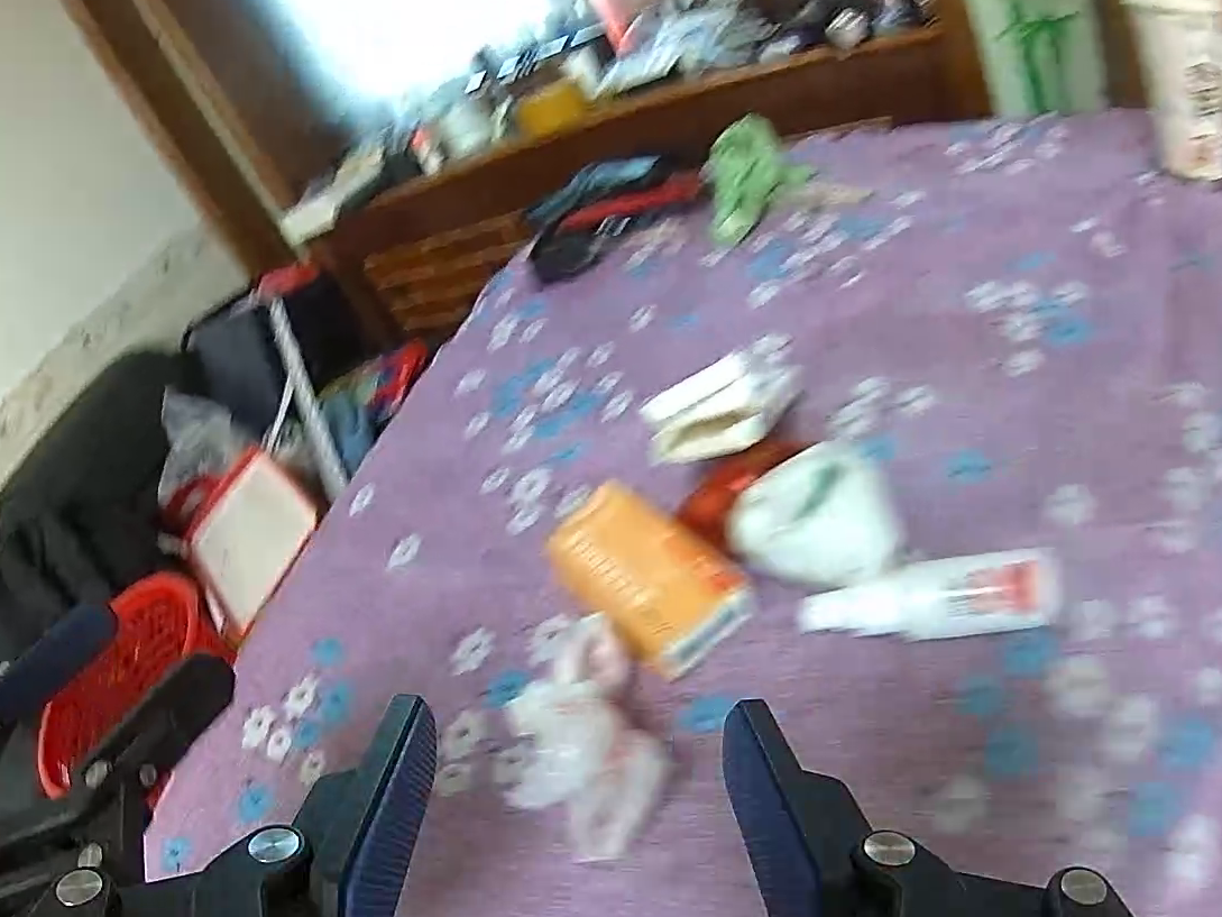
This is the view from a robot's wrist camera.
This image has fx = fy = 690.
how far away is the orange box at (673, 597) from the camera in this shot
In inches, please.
The depth is 11.2in.
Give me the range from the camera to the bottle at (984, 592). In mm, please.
The bottle at (984, 592) sits about 219mm away.
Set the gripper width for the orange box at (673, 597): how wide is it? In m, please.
roughly 0.053m
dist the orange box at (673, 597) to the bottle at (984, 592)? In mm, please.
I'd say 127mm.
